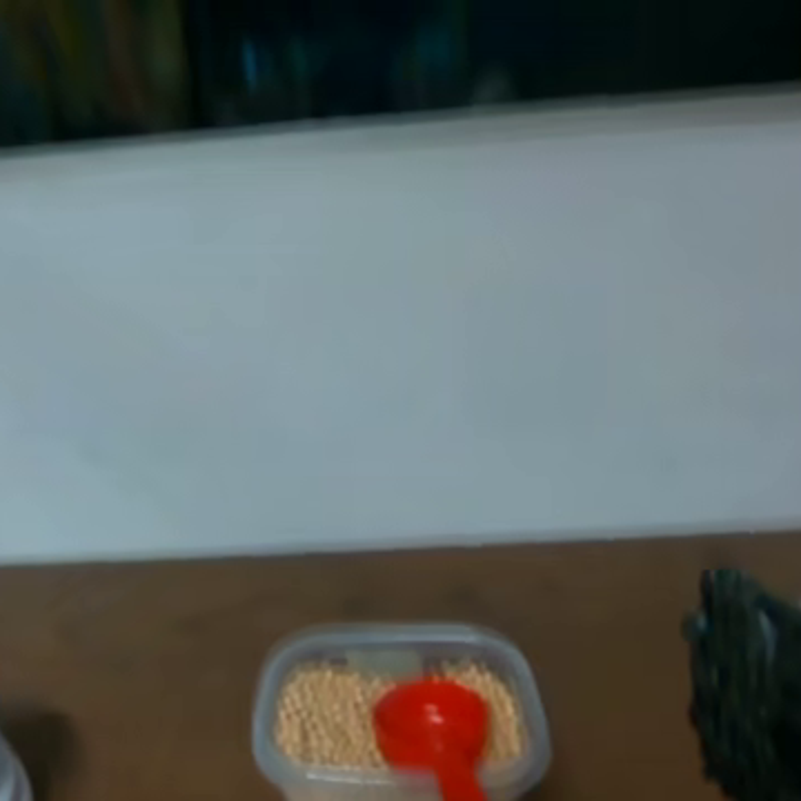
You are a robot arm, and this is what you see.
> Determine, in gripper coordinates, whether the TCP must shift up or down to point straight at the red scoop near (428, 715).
down
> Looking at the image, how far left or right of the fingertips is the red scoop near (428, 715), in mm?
63 mm to the right
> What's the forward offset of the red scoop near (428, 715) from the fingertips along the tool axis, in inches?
about 8.9 in
